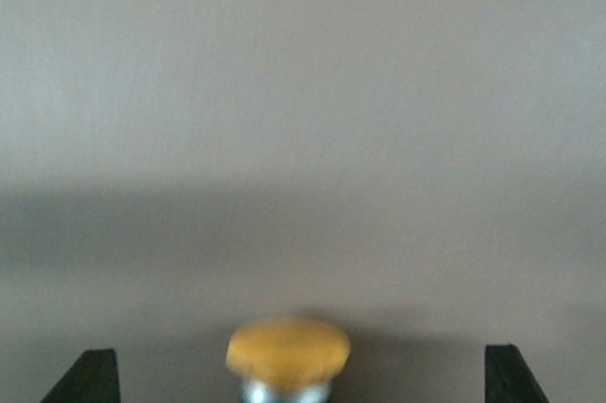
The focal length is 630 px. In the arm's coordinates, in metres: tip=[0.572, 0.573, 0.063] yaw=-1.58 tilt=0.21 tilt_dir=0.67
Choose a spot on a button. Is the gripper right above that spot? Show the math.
Button: pixel (287, 386)
Going straight down, the gripper lands at: (334, 305)
Error right in the image: about -0.010 m
Error up in the image: about -0.018 m
Image right, in the arm's axes = (cos(yaw), sin(yaw)) = (cos(-1.58), sin(-1.58)) = (-0.009, -1.000)
Image up, in the arm's axes = (-sin(yaw), cos(yaw)) = (1.000, -0.009)
Move = error right * image right + error up * image up = -0.010 * (-0.009, -1.000) + (-0.018) * (1.000, -0.009) = (-0.018, 0.010) m
Target = tip + move = (0.572, 0.573) + (-0.018, 0.010) = (0.554, 0.583) m
Distance to move = sqrt((-0.018)^2 + 0.010^2) = 0.021 m
Lined up (within 0.02 m)? 0.021 >= 0.02, so no
